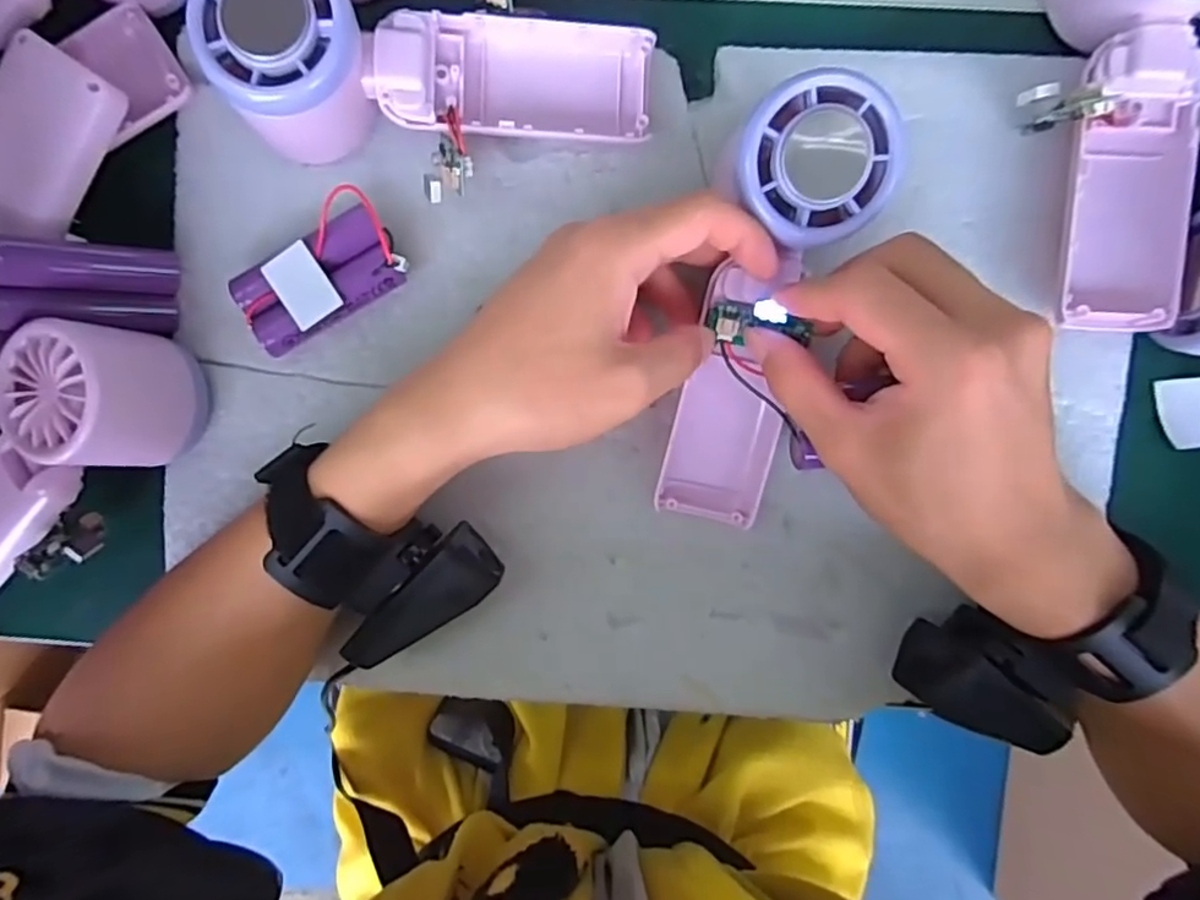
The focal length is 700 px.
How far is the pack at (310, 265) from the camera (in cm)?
29.1
